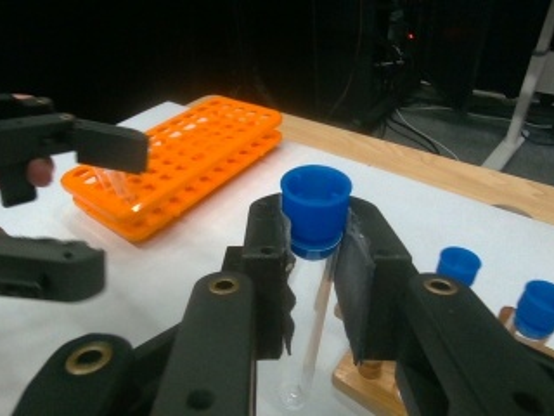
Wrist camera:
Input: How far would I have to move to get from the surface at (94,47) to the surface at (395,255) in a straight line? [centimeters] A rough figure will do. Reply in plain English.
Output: A straight line from the surface at (94,47) to the surface at (395,255) would be 130 centimeters long.
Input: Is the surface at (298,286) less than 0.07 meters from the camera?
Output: no
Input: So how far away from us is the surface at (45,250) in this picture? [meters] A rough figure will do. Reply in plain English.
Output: The z-distance from the camera to the surface at (45,250) is 0.13 meters.
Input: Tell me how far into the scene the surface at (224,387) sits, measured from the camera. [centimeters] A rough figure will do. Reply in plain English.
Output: The depth of the surface at (224,387) is 5 centimeters.
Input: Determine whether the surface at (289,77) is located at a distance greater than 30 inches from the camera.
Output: yes
